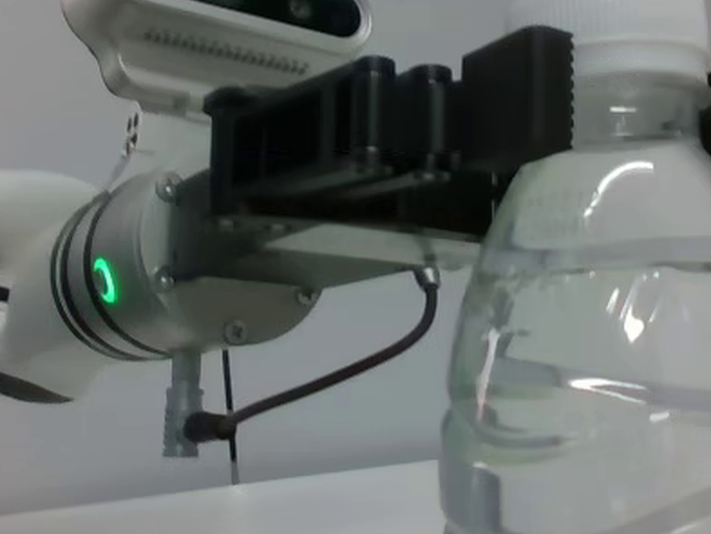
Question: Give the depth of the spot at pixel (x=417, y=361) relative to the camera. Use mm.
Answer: 742 millimetres.

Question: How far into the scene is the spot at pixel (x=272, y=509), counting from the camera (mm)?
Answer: 684 millimetres.

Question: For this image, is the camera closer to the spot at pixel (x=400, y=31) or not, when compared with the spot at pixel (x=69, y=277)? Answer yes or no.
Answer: No.

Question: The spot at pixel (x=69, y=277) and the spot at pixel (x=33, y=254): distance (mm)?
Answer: 68 millimetres.

